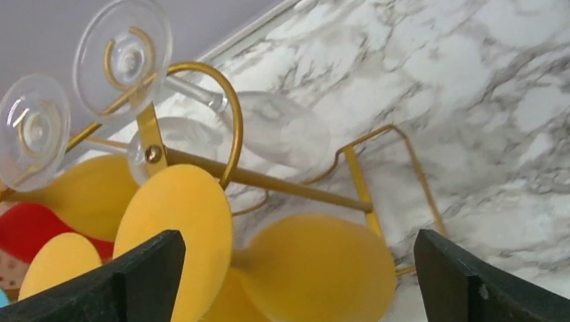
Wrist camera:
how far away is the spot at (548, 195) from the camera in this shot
16.0 in from the camera.

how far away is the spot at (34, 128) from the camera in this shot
10.2 in from the camera.

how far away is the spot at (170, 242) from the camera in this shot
5.3 in from the camera.

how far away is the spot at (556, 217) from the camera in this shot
15.6 in from the camera.

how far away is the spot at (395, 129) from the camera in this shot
19.9 in from the camera.

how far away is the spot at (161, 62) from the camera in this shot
8.6 in from the camera.

